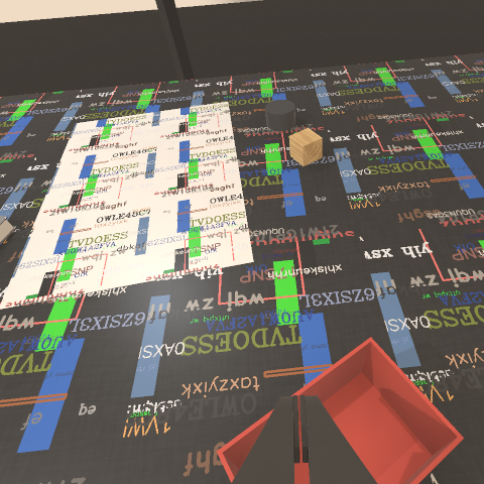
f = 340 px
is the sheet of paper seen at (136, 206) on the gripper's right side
Nope.
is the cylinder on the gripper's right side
Nope.
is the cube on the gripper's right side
Yep.
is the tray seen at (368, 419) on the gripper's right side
Yep.
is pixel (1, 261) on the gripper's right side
Nope.
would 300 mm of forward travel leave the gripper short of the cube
Nope.
